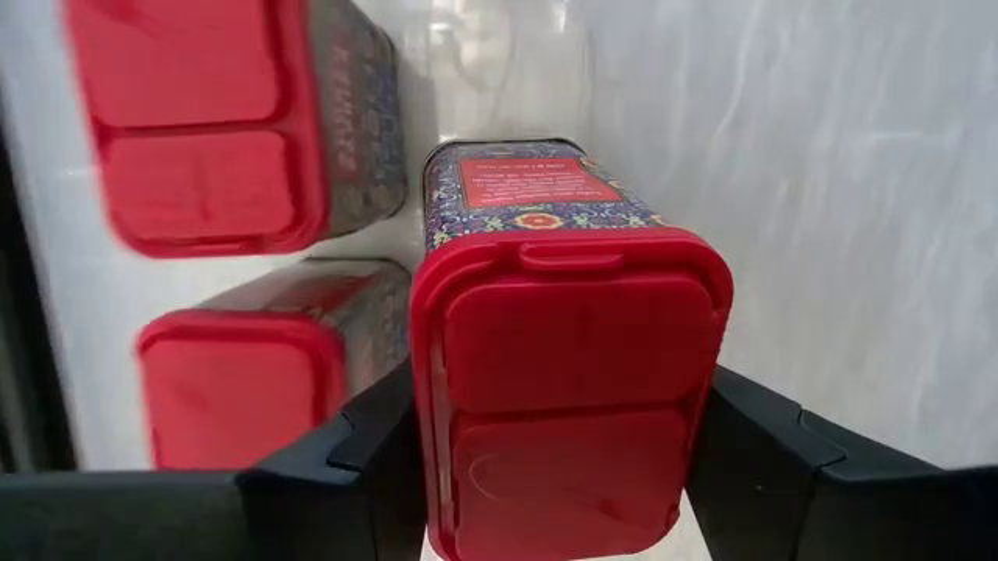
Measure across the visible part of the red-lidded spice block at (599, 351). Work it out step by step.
True size: about 4.5 cm
Edges: (412, 351), (719, 351)
Apparent size = 719 - 412 = 307 px
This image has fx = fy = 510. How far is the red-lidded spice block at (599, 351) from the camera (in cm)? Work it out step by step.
Distance from the camera = focal length * true size / apparent size = 510 * 4.5 / 307 = 7.5 cm
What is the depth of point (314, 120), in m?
0.098
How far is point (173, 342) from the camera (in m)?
0.104
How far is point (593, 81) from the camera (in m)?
0.171
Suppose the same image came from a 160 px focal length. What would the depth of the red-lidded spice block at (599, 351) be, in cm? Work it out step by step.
Distance from the camera = focal length * true size / apparent size = 160 * 4.5 / 307 = 2.3 cm
